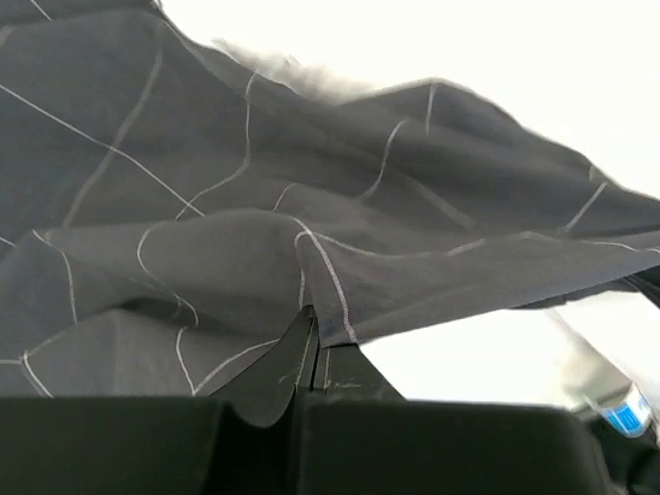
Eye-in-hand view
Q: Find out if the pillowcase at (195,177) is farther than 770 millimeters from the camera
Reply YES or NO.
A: NO
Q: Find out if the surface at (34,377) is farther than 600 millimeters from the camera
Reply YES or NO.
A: NO
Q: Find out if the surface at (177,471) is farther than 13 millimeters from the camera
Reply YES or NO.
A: YES
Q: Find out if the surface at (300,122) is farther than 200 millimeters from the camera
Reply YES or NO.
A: YES
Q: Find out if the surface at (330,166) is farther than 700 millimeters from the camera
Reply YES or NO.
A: NO
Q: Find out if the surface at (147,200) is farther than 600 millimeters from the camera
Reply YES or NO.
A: NO
